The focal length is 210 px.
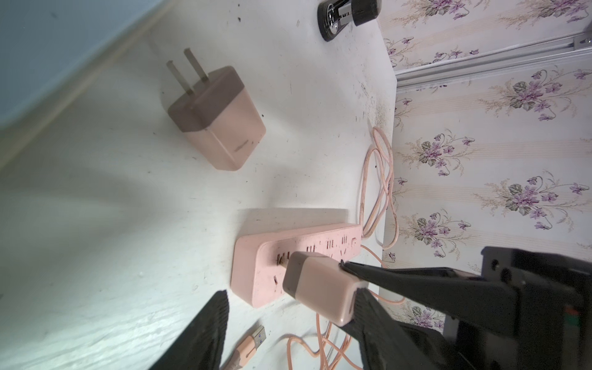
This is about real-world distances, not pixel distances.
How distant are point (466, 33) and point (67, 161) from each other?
708 millimetres

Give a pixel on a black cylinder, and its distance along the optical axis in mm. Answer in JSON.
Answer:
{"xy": [349, 15], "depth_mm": 229}

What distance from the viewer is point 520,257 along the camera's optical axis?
109 millimetres

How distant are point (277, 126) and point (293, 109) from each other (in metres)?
0.033

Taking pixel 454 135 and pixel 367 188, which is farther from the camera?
pixel 454 135

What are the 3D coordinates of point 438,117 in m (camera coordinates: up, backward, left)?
(0.176, -0.605, -0.425)

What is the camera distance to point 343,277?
0.398ft

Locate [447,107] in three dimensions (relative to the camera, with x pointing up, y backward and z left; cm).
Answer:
(20.1, -59.4, -44.4)

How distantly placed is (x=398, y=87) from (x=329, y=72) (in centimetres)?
50.8

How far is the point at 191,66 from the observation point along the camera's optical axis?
0.413 feet

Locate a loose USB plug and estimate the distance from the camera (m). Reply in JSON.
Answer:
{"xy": [253, 339], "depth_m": 0.176}

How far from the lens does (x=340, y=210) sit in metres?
0.324

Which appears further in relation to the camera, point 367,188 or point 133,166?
point 367,188

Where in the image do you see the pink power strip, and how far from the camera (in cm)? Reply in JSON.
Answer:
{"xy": [266, 262], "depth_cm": 15.0}

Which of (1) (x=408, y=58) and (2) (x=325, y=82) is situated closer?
(2) (x=325, y=82)

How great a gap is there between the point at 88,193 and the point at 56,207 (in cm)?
1.1

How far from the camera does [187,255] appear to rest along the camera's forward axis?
131mm

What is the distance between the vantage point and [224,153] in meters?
0.120

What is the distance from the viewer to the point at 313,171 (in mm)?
249

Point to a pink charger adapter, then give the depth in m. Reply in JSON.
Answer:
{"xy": [317, 288], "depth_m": 0.126}

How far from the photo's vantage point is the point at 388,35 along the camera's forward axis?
19.94 inches
